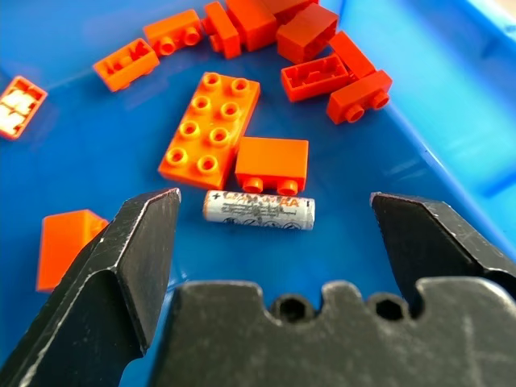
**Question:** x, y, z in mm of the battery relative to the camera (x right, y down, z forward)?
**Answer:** (8, 7, 126)

